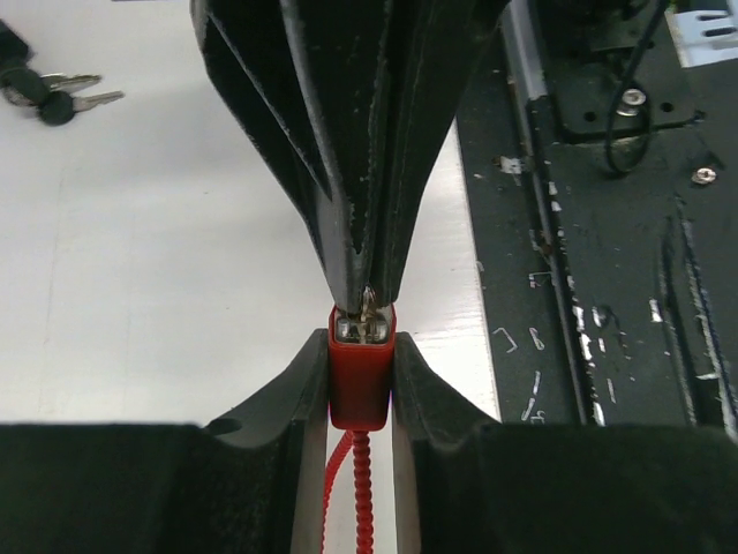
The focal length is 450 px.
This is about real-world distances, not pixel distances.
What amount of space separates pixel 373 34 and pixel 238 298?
0.189 m

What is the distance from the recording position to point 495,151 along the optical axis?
26.7 cm

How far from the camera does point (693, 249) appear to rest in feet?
0.727

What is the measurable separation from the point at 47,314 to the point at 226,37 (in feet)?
0.738

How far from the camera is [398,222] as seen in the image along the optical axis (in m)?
0.105

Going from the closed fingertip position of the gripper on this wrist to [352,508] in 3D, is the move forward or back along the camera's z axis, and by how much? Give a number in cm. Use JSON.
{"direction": "forward", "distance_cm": 5.3}

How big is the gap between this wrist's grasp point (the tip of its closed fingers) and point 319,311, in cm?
8.9

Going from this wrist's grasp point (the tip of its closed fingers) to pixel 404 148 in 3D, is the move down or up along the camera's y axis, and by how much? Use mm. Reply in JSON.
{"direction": "up", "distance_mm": 46}

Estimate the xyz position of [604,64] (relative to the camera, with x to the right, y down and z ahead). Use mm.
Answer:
(129, -121, 246)

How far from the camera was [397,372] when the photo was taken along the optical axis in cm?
10.7

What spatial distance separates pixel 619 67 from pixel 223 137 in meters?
0.228

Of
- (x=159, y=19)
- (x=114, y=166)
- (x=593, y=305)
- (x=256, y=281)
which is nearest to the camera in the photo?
(x=593, y=305)

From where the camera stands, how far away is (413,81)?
82mm

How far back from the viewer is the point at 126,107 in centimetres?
27.8

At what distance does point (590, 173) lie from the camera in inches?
9.38

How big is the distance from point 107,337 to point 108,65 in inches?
7.04

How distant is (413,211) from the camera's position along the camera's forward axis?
0.105 metres

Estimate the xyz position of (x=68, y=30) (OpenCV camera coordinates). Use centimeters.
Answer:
(-20.3, -16.9, 29.7)

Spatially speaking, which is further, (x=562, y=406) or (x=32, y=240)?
(x=32, y=240)

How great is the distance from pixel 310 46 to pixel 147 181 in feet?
0.757

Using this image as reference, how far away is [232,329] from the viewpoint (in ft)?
0.777

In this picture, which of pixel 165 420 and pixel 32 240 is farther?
pixel 32 240

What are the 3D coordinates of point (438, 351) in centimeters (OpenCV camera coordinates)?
(3.4, 3.4, 22.5)

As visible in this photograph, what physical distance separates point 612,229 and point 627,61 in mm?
95

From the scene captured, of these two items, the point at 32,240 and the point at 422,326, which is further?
the point at 32,240

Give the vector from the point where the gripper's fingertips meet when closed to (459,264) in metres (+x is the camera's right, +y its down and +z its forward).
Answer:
(0.050, -0.028, 0.086)

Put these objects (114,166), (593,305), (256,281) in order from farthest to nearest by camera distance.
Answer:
(114,166), (256,281), (593,305)
